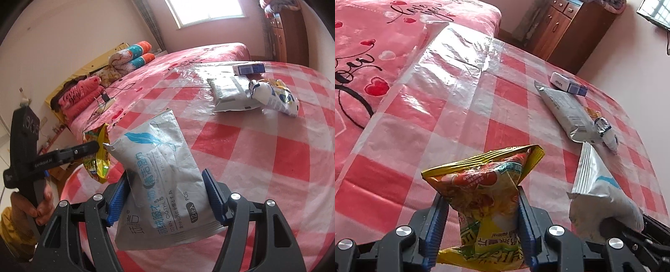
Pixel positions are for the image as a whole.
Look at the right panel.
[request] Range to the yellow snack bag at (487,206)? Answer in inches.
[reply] 4.0in
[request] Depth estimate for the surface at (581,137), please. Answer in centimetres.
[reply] 29.7cm
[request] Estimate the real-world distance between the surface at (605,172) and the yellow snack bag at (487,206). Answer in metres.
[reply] 0.120m
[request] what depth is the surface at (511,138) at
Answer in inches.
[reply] 9.7in
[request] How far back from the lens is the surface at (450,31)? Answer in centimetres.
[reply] 37.2cm
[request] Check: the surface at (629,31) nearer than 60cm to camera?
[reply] No
